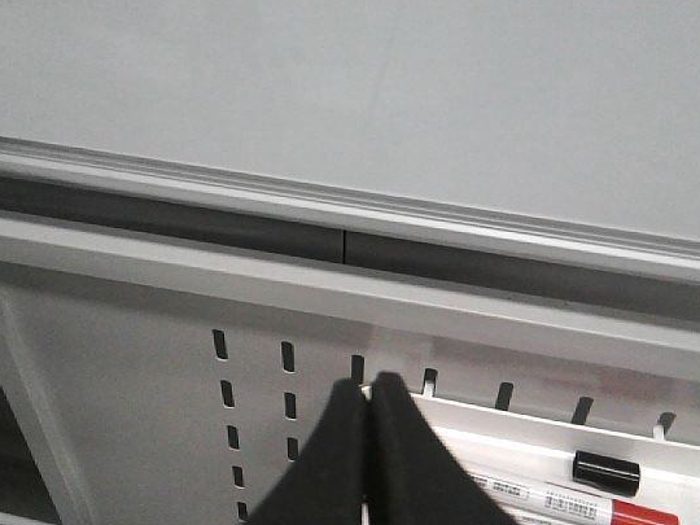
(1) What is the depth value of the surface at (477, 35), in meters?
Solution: I'd say 0.243 meters.
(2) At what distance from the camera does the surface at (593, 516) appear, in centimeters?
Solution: 31.7 centimeters from the camera.
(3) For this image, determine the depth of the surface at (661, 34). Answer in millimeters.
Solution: 230 millimeters.
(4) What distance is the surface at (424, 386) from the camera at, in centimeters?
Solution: Depth: 37.3 centimeters.
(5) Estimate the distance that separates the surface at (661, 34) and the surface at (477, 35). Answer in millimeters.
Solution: approx 67 millimeters
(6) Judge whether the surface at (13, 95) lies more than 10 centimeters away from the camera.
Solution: yes
